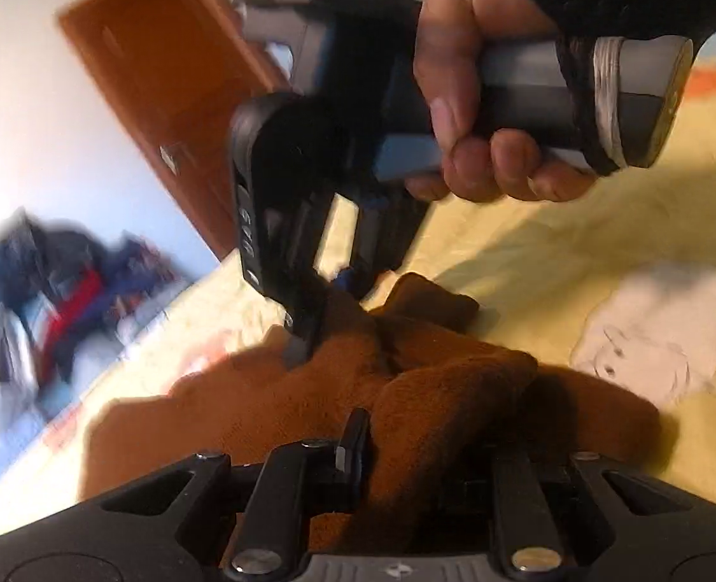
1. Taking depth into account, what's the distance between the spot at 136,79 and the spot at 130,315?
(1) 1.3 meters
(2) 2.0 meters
(1) 1.3 meters
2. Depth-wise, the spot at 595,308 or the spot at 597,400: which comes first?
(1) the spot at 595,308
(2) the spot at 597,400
(2) the spot at 597,400
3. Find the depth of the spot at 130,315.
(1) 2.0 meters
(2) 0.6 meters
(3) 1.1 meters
(1) 2.0 meters
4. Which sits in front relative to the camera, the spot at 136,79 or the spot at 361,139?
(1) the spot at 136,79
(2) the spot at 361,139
(2) the spot at 361,139
